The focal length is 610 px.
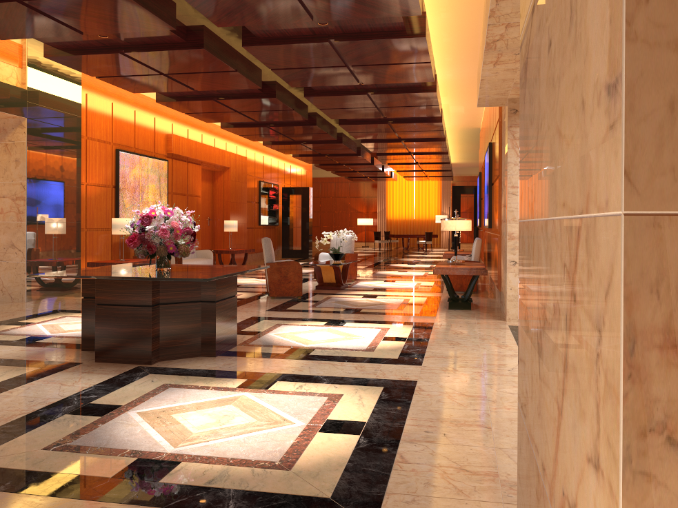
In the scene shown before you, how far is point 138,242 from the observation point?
5.56 metres

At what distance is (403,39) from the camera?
6817mm

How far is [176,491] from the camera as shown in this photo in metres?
2.75

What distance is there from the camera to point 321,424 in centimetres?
365

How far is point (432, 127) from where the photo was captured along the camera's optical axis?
12974 mm

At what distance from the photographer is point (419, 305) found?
8.96 metres

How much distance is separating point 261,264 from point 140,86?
923cm

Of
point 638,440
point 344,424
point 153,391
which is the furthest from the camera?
point 153,391

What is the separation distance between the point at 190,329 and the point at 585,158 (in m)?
4.86

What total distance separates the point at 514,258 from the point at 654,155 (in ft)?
22.9

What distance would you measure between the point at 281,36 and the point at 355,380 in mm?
4303

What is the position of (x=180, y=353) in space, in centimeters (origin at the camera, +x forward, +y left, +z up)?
(537, 138, -87)

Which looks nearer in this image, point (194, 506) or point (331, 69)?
point (194, 506)

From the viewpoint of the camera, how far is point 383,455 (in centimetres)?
317

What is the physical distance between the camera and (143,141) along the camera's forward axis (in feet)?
40.8

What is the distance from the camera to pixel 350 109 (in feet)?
36.3

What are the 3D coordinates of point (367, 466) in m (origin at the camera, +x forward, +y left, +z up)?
(3.02, -0.14, -1.03)

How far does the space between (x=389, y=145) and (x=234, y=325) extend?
35.9 ft

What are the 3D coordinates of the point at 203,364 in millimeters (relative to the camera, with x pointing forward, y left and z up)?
(5157, 1128, -924)

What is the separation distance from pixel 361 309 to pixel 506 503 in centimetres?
596

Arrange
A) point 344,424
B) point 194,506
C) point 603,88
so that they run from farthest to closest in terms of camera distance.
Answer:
point 344,424, point 194,506, point 603,88

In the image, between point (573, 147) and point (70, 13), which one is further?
point (70, 13)

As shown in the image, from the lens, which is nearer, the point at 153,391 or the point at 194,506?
the point at 194,506
